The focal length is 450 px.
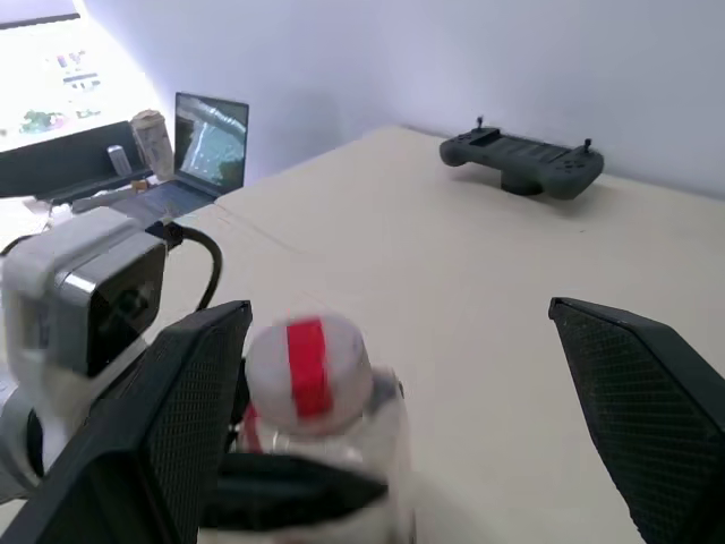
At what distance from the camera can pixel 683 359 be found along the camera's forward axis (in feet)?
0.222

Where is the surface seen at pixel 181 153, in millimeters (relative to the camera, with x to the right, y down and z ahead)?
(-445, -298, 1123)

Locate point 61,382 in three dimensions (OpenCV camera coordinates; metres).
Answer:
(-0.105, 0.040, 0.157)

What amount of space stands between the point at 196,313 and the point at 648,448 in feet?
0.276

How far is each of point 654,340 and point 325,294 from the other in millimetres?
400

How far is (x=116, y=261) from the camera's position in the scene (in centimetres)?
14.8

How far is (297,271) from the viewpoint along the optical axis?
0.507 metres

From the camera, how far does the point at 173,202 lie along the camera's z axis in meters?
1.020

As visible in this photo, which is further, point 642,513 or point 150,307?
point 150,307

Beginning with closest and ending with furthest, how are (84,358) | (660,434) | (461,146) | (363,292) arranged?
1. (660,434)
2. (84,358)
3. (363,292)
4. (461,146)

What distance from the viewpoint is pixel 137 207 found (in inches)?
39.95

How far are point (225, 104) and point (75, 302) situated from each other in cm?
96.9

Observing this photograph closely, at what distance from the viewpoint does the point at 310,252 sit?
541 millimetres

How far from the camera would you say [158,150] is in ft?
3.588

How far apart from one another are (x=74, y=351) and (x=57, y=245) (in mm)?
36

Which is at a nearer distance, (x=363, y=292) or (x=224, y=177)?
(x=363, y=292)

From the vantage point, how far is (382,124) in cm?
90.0

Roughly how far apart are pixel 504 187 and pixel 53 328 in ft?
1.845

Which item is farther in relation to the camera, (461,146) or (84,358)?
(461,146)

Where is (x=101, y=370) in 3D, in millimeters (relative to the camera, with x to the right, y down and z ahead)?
(-92, 36, 159)

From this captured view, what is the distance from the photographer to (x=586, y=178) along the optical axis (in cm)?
50.7

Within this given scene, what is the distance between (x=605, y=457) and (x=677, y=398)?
2.3 cm

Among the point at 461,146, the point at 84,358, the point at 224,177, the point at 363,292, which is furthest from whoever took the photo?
the point at 224,177
